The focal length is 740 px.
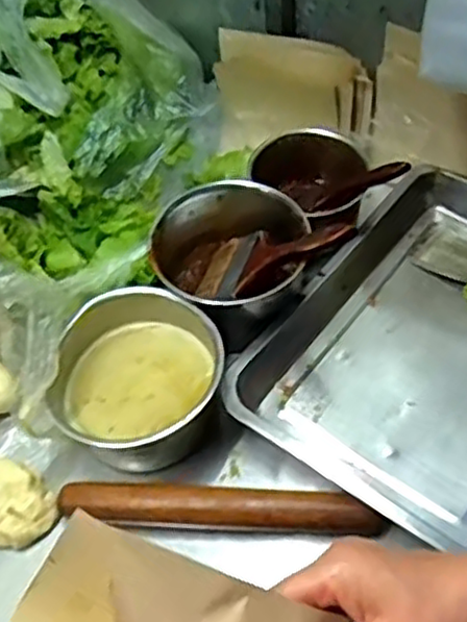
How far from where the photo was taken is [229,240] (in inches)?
31.89

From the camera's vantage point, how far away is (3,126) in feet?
2.763

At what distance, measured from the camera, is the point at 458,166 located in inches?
33.47

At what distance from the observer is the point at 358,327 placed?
0.758 metres

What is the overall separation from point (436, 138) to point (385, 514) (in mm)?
463

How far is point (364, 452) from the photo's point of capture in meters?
0.678

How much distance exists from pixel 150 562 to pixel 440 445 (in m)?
0.391

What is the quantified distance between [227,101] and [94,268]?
276 millimetres

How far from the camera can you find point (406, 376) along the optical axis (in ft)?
2.365

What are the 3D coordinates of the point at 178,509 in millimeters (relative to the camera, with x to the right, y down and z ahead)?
(-43, 168, 635)

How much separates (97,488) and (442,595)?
0.357 m

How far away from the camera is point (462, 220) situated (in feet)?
2.718

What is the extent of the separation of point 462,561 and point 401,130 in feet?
1.952

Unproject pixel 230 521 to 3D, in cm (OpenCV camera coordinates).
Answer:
(0.0, 17.7, 62.7)

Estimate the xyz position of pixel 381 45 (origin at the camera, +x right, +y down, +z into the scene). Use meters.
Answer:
(0.169, -0.303, 0.819)

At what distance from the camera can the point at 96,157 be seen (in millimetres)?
830

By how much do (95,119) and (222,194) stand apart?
183 millimetres

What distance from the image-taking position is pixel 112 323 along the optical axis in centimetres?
71.5
